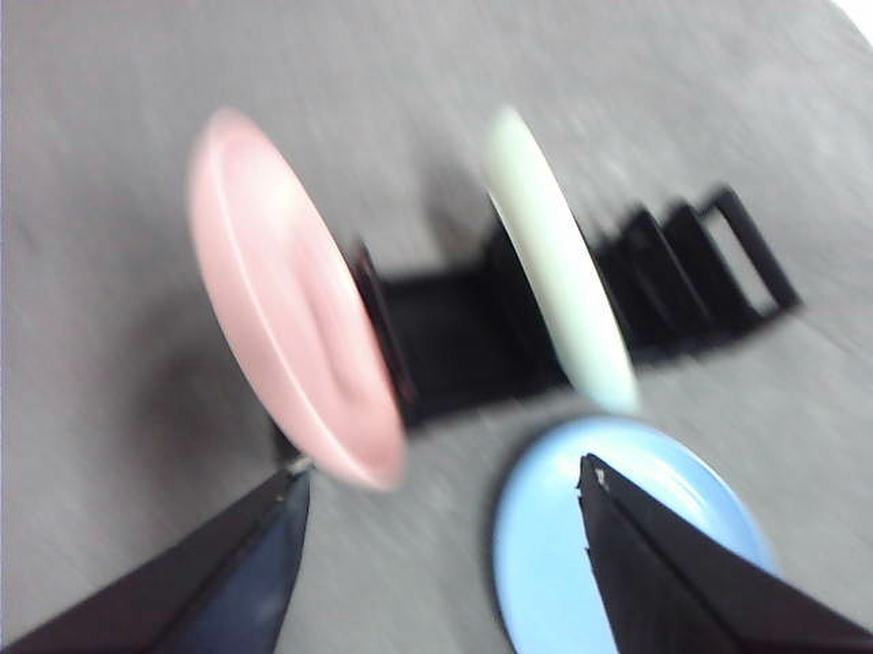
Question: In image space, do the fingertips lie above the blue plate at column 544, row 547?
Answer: yes

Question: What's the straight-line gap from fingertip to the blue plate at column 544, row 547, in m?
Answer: ~0.318 m

